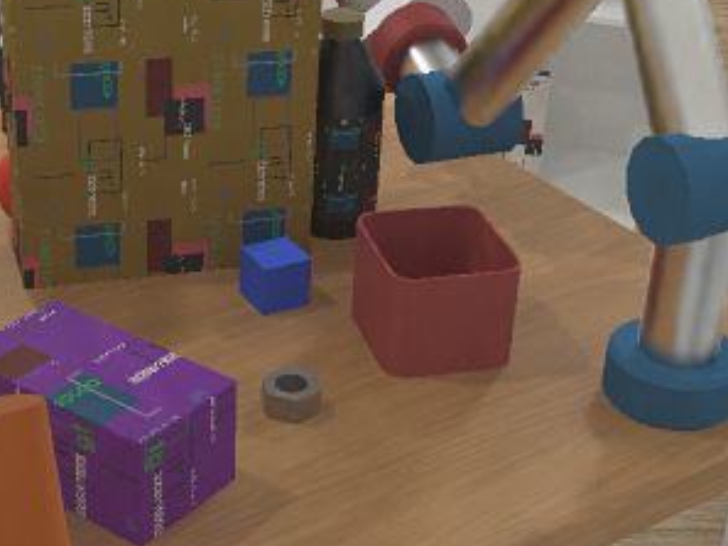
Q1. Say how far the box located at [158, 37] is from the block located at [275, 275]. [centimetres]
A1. Approx. 16.7 cm.

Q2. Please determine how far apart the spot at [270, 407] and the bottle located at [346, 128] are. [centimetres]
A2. Approx. 24.5 cm.

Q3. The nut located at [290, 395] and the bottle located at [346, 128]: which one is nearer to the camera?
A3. The nut.

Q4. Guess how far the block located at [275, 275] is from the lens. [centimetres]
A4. Approx. 101.7 cm.

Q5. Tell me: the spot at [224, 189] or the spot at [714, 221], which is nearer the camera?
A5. The spot at [714, 221].

